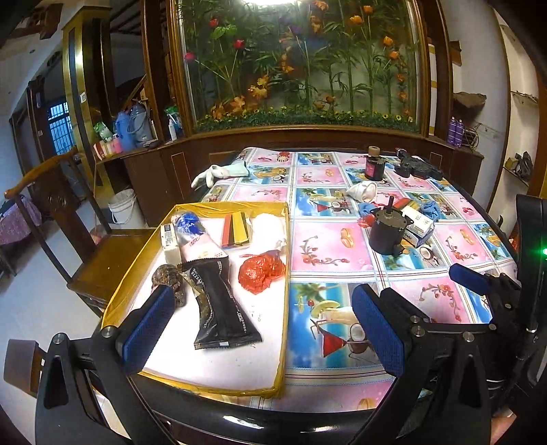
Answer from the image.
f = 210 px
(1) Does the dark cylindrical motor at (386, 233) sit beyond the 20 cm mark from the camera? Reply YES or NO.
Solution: YES
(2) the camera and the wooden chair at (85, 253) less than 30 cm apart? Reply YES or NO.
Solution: NO
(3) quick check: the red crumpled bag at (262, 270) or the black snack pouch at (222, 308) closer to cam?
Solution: black snack pouch
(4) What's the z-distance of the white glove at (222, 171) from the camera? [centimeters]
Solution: 55.6
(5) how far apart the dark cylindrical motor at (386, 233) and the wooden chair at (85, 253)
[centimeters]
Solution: 112.5
